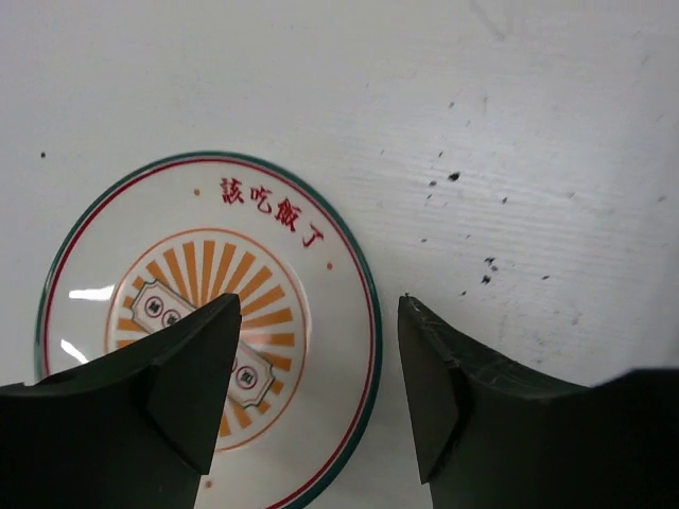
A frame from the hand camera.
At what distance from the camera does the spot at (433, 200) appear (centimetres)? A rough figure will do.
Somewhere near 21 cm.
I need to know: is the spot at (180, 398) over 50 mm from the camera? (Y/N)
Y
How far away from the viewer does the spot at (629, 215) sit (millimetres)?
The spot at (629, 215) sits about 187 mm away.
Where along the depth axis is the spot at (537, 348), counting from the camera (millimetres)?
197 mm, roughly.
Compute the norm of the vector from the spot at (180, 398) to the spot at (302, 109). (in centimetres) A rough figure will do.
roughly 17 cm
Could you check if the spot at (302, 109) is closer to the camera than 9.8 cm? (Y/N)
N
